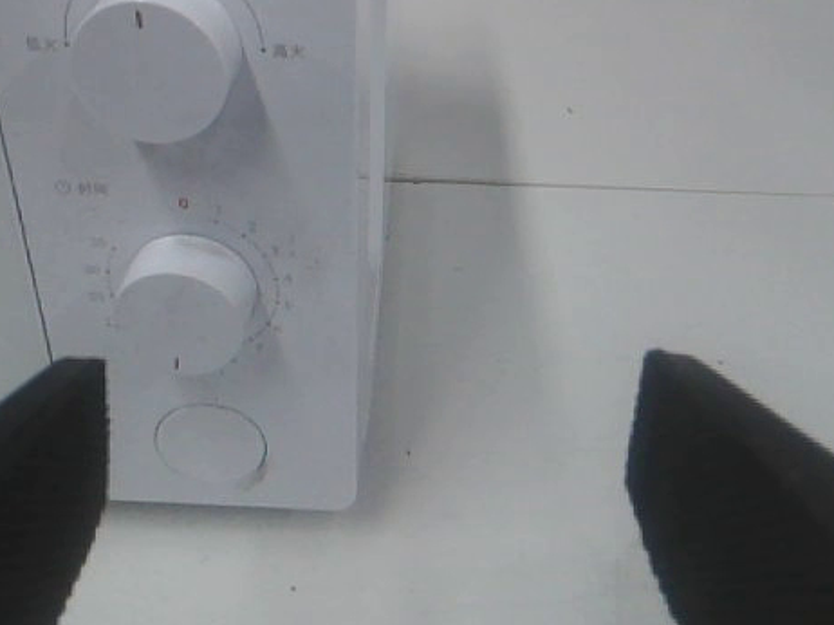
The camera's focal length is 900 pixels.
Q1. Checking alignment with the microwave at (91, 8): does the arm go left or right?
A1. Left.

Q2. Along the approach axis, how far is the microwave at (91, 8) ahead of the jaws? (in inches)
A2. 4.7 inches.

